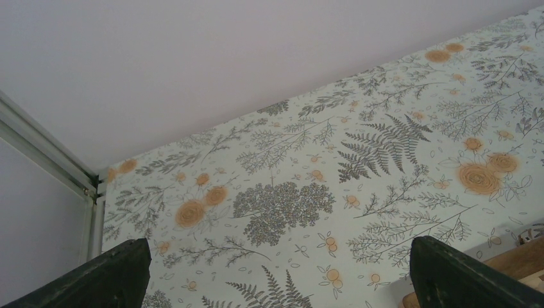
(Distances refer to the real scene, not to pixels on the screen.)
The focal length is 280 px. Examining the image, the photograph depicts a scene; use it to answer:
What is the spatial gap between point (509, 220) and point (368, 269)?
0.529ft

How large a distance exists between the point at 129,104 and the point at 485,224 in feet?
1.607

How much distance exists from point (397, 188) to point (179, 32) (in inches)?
13.92

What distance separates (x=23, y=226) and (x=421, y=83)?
1.959ft

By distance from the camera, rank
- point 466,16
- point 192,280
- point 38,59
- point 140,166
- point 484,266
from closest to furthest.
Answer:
1. point 484,266
2. point 192,280
3. point 38,59
4. point 140,166
5. point 466,16

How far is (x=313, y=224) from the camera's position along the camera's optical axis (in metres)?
0.331

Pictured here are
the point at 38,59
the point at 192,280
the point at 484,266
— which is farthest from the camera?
the point at 38,59

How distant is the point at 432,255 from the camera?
0.081 meters

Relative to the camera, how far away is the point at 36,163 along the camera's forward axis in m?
0.389

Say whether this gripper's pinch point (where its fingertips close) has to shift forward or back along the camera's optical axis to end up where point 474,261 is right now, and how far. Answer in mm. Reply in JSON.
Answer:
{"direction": "back", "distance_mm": 24}

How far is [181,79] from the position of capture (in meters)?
0.422

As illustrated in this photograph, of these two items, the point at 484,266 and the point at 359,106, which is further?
the point at 359,106

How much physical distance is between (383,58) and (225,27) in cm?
30.0

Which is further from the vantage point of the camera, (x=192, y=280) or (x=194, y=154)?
(x=194, y=154)

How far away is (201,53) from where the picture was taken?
0.407 m

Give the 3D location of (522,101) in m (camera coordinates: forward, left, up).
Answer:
(0.396, -0.359, 0.075)

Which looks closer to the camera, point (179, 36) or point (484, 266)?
point (484, 266)

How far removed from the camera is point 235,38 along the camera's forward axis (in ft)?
1.340

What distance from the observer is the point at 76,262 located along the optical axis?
0.387 metres

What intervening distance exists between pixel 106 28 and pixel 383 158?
1.305ft

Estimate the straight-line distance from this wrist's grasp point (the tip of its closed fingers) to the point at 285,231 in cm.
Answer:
24.4

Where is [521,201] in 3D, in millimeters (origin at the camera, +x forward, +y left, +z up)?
(306, -276, -53)

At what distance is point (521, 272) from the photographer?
24.1 centimetres

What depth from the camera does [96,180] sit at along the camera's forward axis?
47.3cm

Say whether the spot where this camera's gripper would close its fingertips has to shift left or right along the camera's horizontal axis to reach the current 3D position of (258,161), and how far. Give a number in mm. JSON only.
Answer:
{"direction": "left", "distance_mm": 24}

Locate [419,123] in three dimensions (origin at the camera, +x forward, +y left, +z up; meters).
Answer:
(0.403, -0.214, 0.043)

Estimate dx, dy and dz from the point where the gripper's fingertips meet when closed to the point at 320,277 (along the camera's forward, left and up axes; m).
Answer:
(0.197, -0.048, -0.097)
